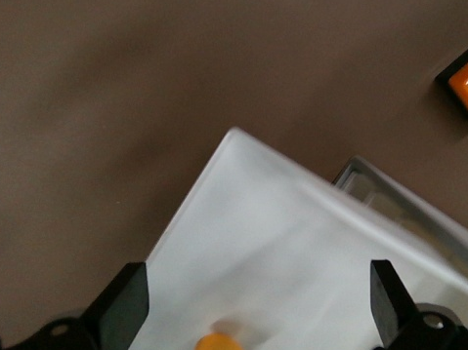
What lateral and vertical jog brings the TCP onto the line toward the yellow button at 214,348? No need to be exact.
4 cm left, 10 cm down
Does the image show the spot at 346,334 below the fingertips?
yes
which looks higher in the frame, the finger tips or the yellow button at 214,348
the finger tips
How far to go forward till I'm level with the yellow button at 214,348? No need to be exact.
8 cm
